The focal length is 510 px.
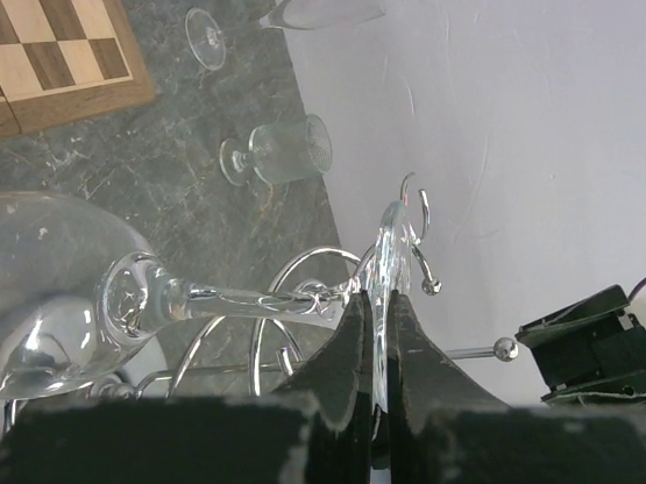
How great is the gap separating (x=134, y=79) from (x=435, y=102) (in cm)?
49.3

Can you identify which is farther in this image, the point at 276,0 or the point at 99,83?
the point at 276,0

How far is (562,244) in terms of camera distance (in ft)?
2.67

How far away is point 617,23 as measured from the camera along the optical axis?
66.4cm

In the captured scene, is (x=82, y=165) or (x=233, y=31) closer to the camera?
(x=82, y=165)

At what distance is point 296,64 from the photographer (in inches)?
31.94

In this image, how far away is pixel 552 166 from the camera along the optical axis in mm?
770

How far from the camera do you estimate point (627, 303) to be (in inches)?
16.40

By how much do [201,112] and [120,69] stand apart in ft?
0.45

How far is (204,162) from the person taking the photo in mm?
562

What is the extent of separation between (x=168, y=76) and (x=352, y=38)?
37.1 centimetres

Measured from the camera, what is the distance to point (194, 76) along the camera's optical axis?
565 millimetres

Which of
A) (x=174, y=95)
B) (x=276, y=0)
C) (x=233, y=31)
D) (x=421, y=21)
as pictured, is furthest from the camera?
(x=276, y=0)

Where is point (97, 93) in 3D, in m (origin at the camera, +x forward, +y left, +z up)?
(0.409, 0.171, 0.114)

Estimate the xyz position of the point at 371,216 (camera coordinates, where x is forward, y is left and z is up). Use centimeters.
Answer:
(90.7, -9.0, 4.5)

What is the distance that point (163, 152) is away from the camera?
0.51 m

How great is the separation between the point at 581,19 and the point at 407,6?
255 millimetres
